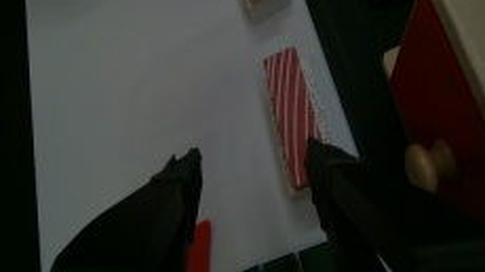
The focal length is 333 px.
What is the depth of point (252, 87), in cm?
26.9
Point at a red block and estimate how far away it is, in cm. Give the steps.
Location: (294, 114)
Endpoints: (275, 123), (316, 113)
Span in the image = sqrt((316 - 275)**2 + (123 - 113)**2) = 42 px
Real span ~ 2.8 cm
Depth = focal length * real span / span in the image = 333 * 2.8 / 42 = 22.2 cm
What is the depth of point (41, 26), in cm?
34.6
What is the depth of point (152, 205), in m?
0.096
